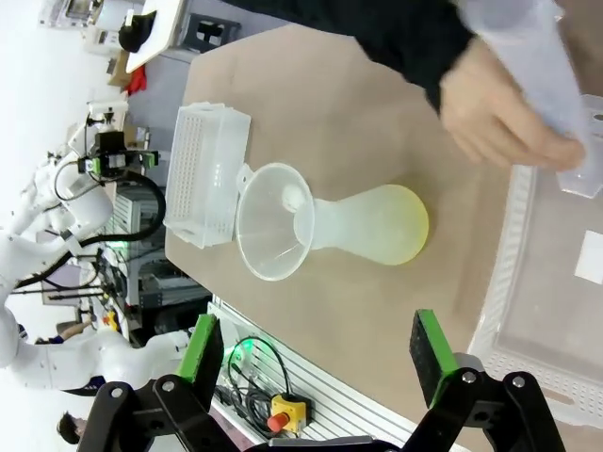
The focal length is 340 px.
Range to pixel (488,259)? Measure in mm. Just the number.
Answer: 356
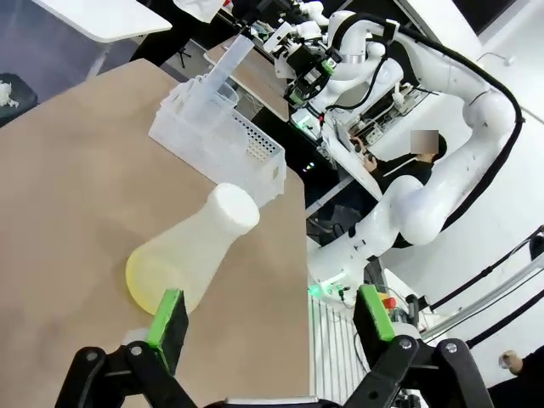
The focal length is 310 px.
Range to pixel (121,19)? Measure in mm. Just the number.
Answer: 798
